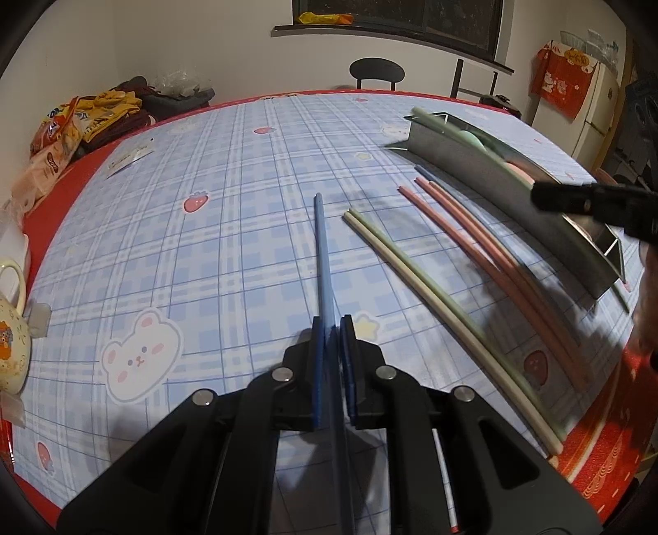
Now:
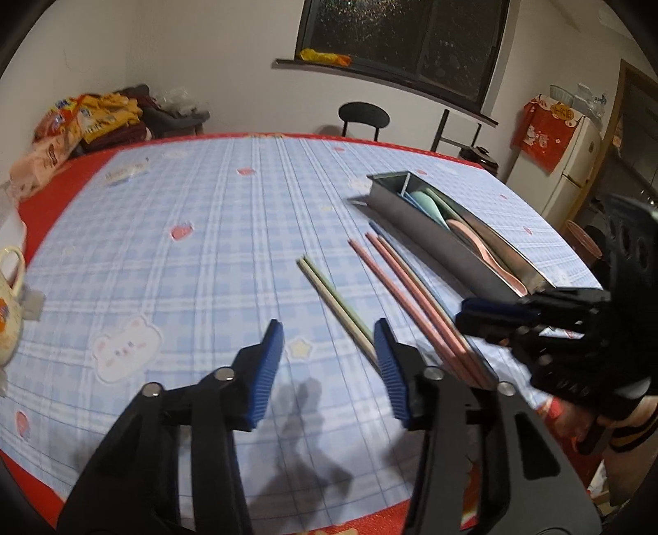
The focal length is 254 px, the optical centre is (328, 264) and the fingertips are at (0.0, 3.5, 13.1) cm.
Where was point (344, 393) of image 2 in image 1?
[427, 379]
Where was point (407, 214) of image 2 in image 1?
[456, 155]
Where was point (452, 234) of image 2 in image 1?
[514, 174]
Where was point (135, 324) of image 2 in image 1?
[147, 322]
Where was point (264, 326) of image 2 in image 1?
[313, 303]
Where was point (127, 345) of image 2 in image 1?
[141, 350]
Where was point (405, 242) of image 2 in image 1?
[458, 187]
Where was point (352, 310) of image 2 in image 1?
[421, 270]
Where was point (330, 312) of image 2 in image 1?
[394, 275]
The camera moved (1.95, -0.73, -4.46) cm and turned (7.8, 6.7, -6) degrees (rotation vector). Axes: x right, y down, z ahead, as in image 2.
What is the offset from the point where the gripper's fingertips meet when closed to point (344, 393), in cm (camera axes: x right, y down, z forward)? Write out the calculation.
Same point in image 1: (427, 379)
Lens distortion: too large to triangulate
Estimated depth ≈ 15.3 cm
Right of the camera ≈ 1.1 cm
Down from the camera ≈ 8.6 cm
From the fingertips = (right, down, depth) - fingertips = (1.1, 8.6, 15.3) - (0.0, 3.5, 13.1) = (1.1, 5.1, 2.2) cm
If I closed now, would that point be between the fingertips? no
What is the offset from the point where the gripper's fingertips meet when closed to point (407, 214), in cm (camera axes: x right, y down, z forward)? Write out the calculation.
Same point in image 1: (456, 155)
Lens distortion: too large to triangulate
Estimated depth ≈ 28.4 cm
Right of the camera ≈ 9.2 cm
Down from the camera ≈ -5.8 cm
From the fingertips = (right, down, depth) - fingertips = (9.2, -5.8, 28.4) - (0.0, 3.5, 13.1) = (9.2, -9.3, 15.3) cm
If I closed now, would that point be between the fingertips? no
